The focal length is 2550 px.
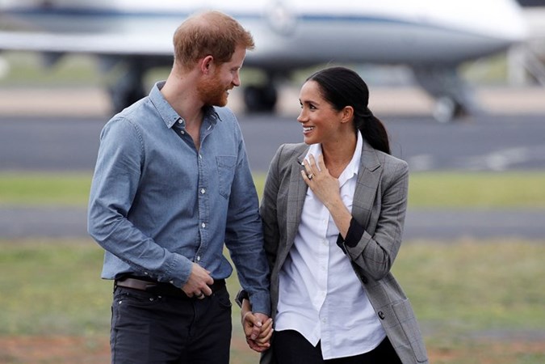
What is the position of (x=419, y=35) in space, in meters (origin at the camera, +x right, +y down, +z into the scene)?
(3.58, -3.55, 62.09)

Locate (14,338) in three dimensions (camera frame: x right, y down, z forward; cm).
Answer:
(-159, 96, 1566)

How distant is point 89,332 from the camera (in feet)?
52.8

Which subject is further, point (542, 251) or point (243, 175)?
point (542, 251)

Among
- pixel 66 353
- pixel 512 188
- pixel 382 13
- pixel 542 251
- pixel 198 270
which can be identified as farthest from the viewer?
pixel 382 13

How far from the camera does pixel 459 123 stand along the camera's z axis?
204ft

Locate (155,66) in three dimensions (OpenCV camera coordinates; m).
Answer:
(-3.22, -3.16, 70.06)

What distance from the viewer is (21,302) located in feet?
61.7

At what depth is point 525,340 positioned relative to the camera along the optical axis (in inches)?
621

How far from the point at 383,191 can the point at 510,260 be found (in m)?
14.4

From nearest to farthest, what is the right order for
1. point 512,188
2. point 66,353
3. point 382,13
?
point 66,353, point 512,188, point 382,13

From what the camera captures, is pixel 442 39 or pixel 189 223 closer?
pixel 189 223

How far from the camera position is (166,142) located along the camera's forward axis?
8102 mm

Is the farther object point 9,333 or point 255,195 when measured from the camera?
point 9,333

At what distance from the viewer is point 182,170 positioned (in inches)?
318

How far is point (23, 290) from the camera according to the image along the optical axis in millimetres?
19797

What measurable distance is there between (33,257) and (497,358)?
9053 mm

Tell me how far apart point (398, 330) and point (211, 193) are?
756mm

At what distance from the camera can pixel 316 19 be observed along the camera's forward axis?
6334 cm

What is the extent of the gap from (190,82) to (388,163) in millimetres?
793

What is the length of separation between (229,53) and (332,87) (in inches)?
22.0

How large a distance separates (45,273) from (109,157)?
13.6 meters

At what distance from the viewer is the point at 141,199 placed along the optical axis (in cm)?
812
